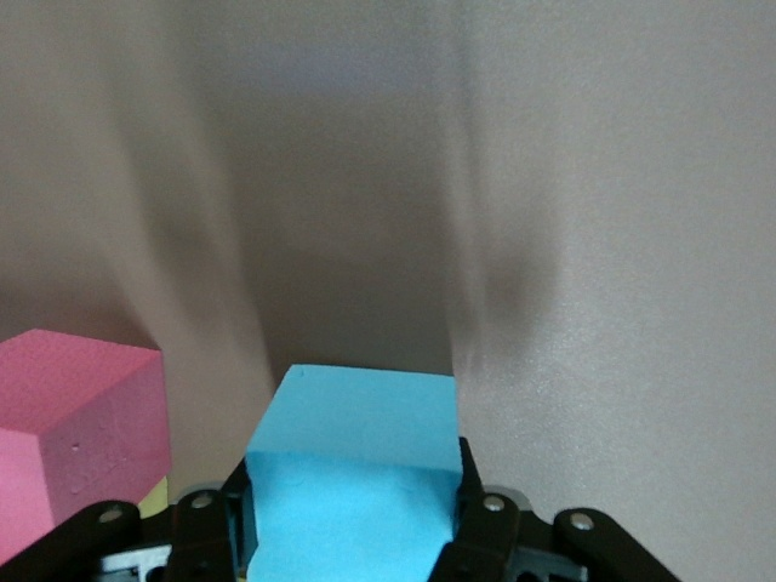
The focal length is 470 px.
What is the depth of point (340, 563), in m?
0.130
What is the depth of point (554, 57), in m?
0.138
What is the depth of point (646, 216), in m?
0.147
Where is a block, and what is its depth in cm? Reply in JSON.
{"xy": [354, 454], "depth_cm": 12.3}
